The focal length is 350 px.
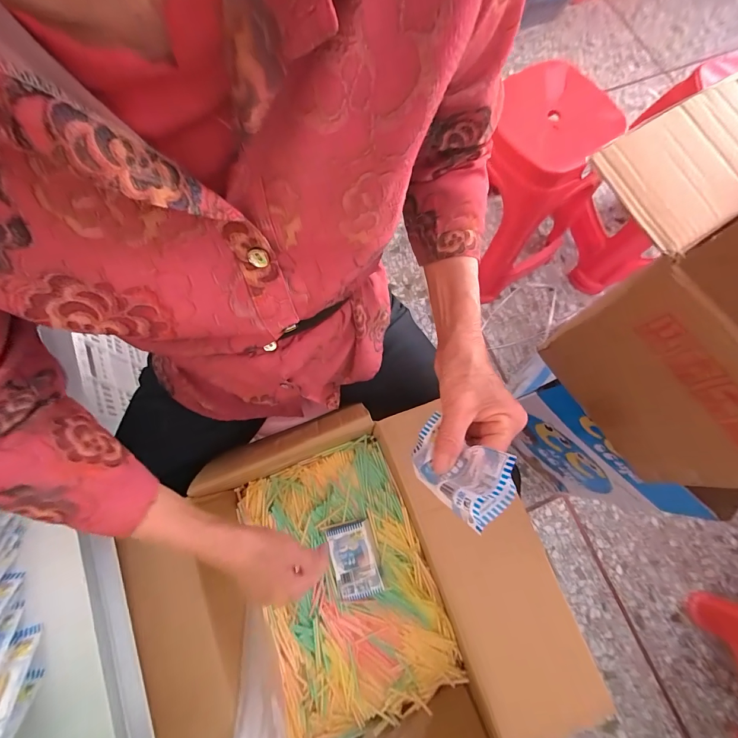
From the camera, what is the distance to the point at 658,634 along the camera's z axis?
0.915 meters

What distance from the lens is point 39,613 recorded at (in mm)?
329

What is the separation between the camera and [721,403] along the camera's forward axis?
0.362 meters

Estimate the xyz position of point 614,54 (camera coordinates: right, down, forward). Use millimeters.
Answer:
(998, -1275, 1418)

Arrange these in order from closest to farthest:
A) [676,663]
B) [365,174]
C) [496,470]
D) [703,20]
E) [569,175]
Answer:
1. [365,174]
2. [496,470]
3. [569,175]
4. [676,663]
5. [703,20]

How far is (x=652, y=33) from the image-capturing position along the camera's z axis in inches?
58.10

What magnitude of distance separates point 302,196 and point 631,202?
326 millimetres

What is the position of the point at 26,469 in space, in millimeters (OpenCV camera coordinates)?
(-250, 74, 256)

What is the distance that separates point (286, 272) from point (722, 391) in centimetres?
44.3

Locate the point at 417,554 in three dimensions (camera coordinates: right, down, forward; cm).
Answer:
(7.7, 29.5, 55.4)

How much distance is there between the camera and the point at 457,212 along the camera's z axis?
33.3 cm

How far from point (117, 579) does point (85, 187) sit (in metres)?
0.397

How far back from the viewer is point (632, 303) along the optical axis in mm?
392

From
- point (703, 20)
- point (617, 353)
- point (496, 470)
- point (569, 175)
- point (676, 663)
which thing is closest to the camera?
point (496, 470)

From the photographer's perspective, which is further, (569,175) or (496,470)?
(569,175)

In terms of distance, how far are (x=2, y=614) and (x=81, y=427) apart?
0.191m

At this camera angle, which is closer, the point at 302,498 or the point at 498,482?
the point at 498,482

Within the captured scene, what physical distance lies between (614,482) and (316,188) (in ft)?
2.527

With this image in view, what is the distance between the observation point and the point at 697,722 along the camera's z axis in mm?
879

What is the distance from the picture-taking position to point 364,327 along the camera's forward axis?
442mm

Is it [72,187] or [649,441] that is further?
[649,441]

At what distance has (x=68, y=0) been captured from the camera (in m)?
0.134

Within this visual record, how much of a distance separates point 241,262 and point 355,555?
48.4cm
